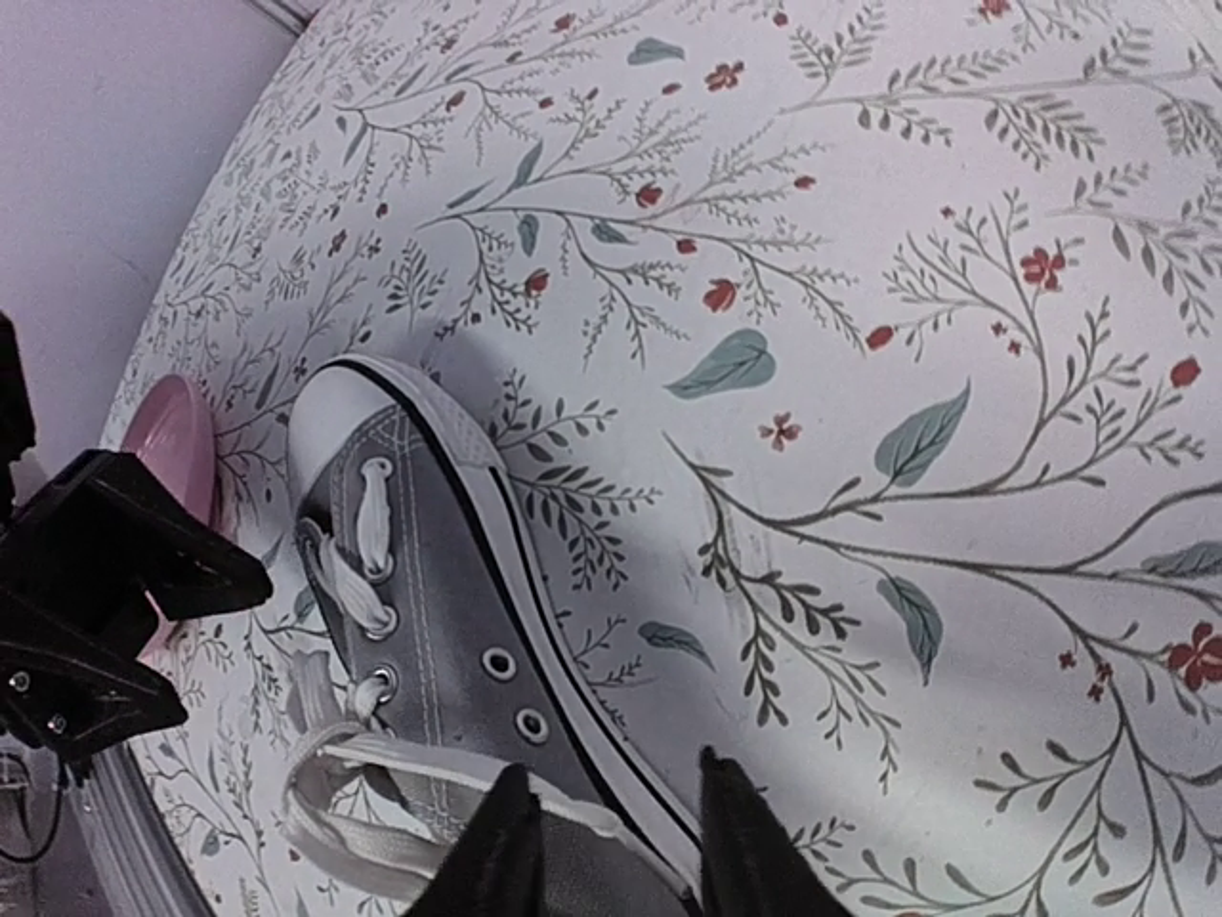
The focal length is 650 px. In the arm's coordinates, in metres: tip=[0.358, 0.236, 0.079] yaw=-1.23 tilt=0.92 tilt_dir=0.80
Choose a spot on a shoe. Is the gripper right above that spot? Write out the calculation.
Shoe: at (413, 539)
Where the gripper would land: (764, 743)
Offset right in the picture ≈ -0.076 m
Offset up in the picture ≈ 0.055 m
Picture right, in the arm's axes = (cos(yaw), sin(yaw)) = (cos(-1.23), sin(-1.23)) = (0.334, -0.942)
Picture up, in the arm's axes = (-sin(yaw), cos(yaw)) = (0.942, 0.334)
Move = offset right * picture right + offset up * picture up = -0.076 * (0.334, -0.942) + 0.055 * (0.942, 0.334) = (0.026, 0.090) m
Goal = tip + move = (0.358, 0.236) + (0.026, 0.090) = (0.384, 0.326) m
Length of the move = sqrt(0.026^2 + 0.090^2) = 0.094 m
Lined up (within 0.02 m)? 0.094 >= 0.02, so no
